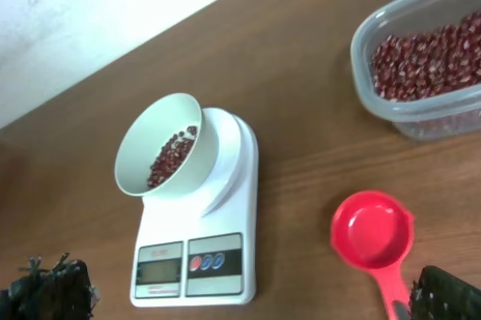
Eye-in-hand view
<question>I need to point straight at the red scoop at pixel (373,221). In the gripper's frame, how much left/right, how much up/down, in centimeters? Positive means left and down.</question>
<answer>[-9.1, 8.5]</answer>
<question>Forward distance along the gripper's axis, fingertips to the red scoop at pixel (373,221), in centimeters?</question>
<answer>14.9</answer>
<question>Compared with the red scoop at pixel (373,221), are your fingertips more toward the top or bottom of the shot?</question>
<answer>bottom</answer>
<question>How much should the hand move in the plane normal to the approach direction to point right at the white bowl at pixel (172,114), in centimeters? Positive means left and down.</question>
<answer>[10.0, 4.7]</answer>
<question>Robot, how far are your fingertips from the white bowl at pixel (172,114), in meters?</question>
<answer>0.326</answer>
